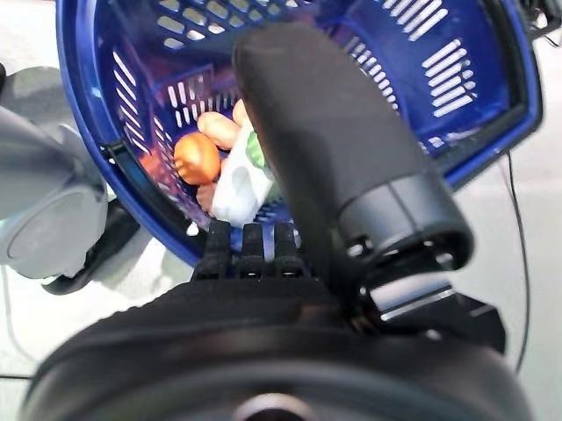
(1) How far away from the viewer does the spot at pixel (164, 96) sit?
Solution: 36.3 centimeters
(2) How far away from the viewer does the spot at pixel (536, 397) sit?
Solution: 70.5 centimeters
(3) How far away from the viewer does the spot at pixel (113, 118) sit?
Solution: 20.6 centimeters
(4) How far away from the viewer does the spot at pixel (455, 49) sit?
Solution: 35.4 centimeters
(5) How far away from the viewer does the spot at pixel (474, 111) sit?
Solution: 34.7 centimeters
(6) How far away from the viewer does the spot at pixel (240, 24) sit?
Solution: 33.8 centimeters
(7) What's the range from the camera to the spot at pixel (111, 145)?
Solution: 18.9 centimeters
